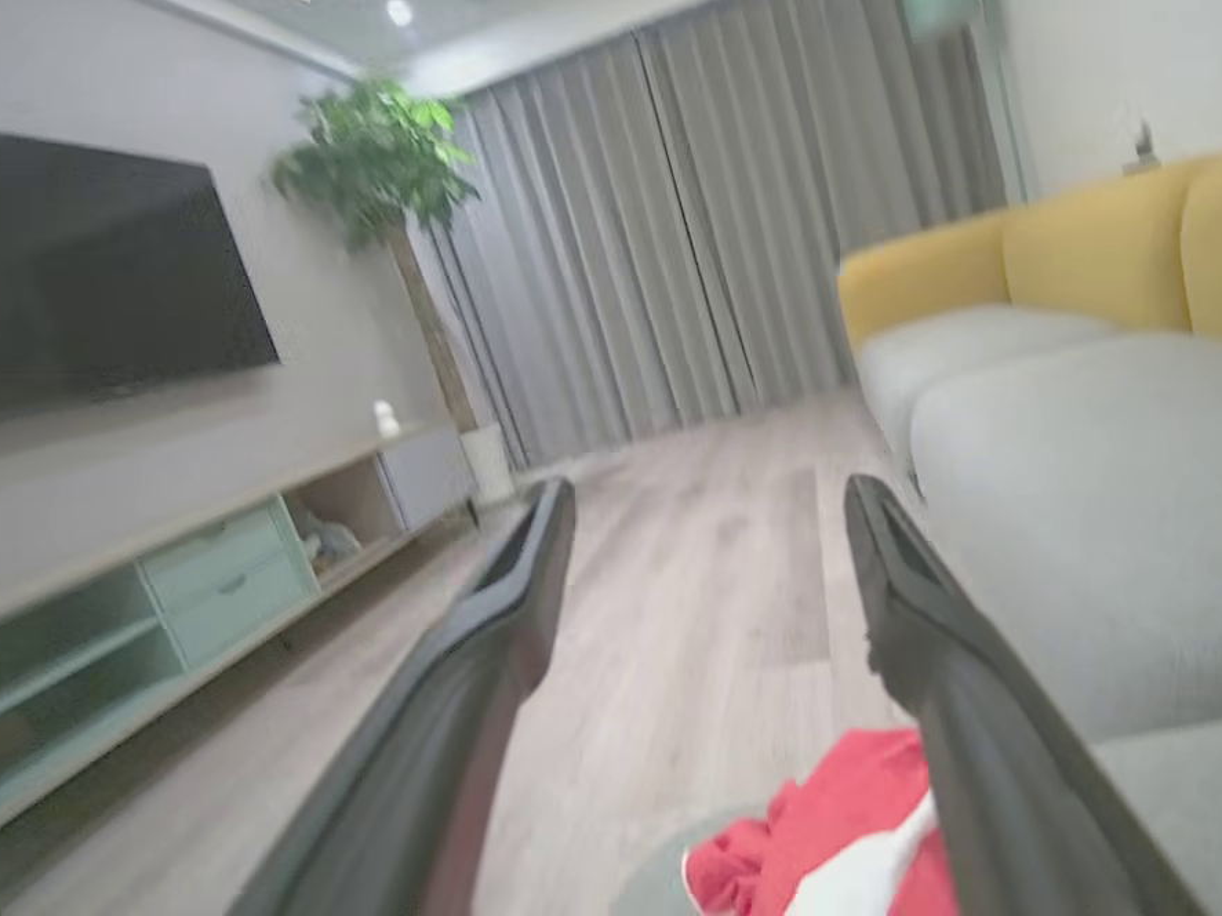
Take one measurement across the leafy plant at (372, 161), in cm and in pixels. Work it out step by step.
Actual size: about 75.7 cm
Endpoints: (275, 184), (454, 143)
Apparent size = sqrt((454 - 275)^2 + (184 - 143)^2) = 184 px
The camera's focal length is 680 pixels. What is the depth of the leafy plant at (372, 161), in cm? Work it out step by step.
Depth = focal length * actual size / apparent size = 680 * 75.7 / 184 = 279.8 cm
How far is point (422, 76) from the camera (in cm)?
347.8
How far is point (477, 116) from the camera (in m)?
3.567
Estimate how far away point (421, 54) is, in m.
3.448
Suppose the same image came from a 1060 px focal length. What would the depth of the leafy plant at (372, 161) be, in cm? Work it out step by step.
Depth = focal length * actual size / apparent size = 1060 * 75.7 / 184 = 436.1 cm
